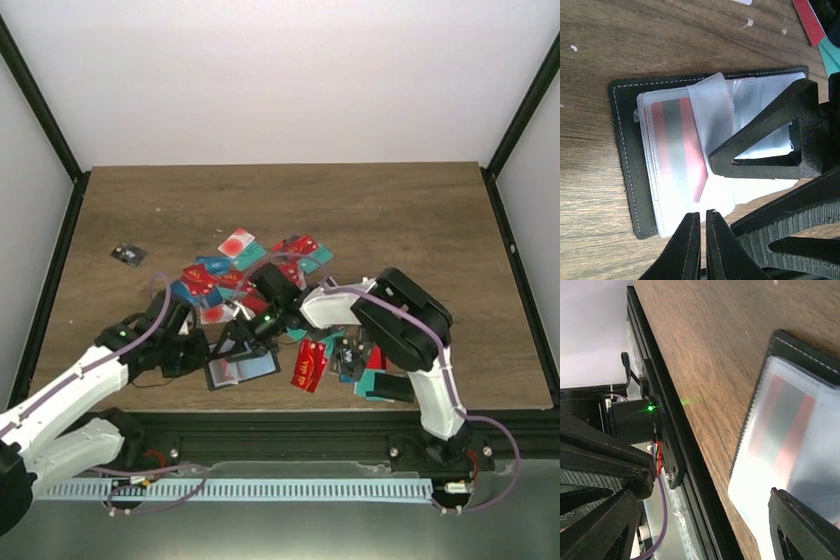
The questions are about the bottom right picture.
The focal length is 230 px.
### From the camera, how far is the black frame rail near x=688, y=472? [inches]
10.1 inches.

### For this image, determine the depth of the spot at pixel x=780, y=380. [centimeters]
9.0 centimeters.

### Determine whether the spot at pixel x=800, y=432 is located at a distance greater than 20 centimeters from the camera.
No.

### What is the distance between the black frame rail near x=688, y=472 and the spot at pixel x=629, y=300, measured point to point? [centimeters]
39.0 centimeters.

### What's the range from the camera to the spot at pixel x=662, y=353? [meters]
0.289 meters.

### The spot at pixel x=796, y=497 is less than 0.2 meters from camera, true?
Yes.

